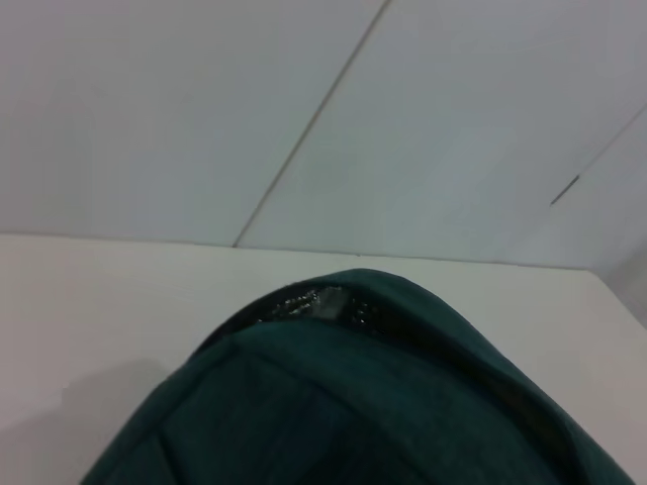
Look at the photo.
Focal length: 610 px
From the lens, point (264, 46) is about 38 cm away.
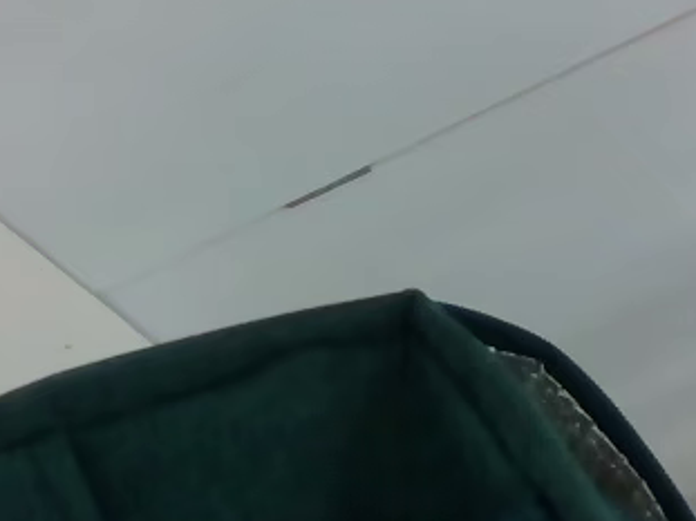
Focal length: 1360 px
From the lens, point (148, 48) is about 49 cm away.
